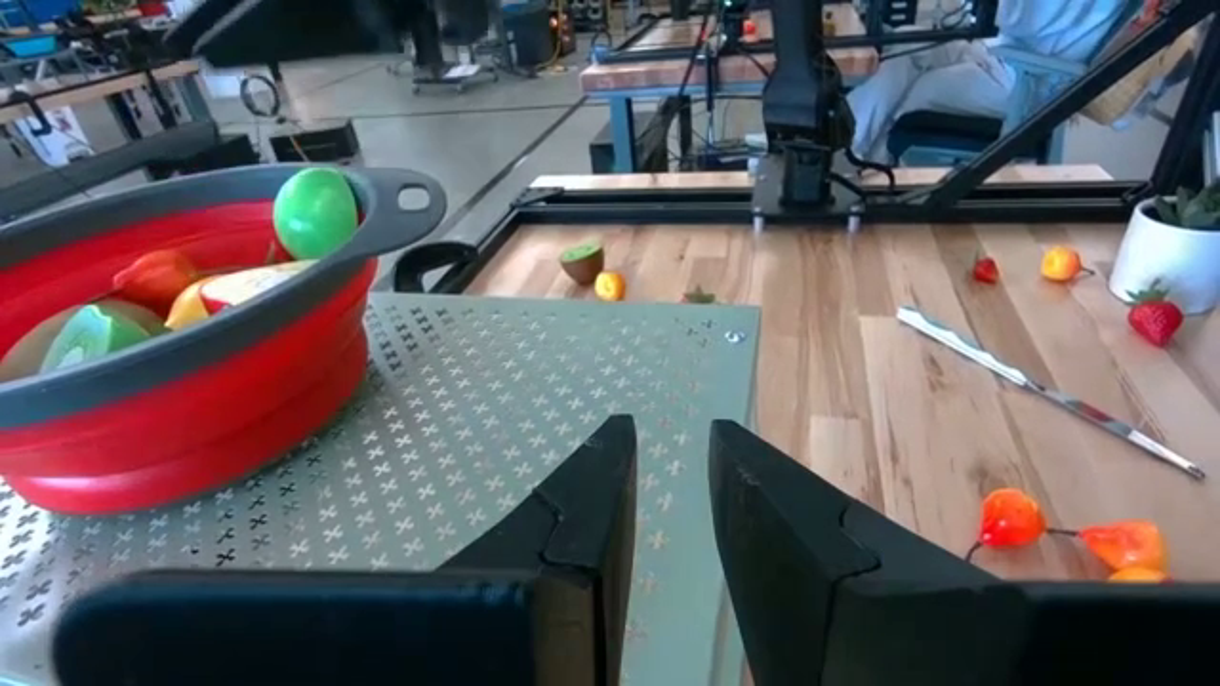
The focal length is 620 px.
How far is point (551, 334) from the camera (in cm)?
30.4
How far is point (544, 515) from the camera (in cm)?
7.0
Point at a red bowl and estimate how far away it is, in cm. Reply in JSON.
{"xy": [138, 427], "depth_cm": 18.7}
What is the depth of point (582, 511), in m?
0.071
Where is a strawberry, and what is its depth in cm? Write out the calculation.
Location: (1154, 317)
Edge pixels: (1139, 292), (1169, 339)
Span in the image = √((1169 - 1139)² + (339 - 292)²) = 56 px
Actual span ≈ 4.5 cm
Depth = focal length · actual span / span in the image = 620 · 4.5 / 56 = 49.8 cm
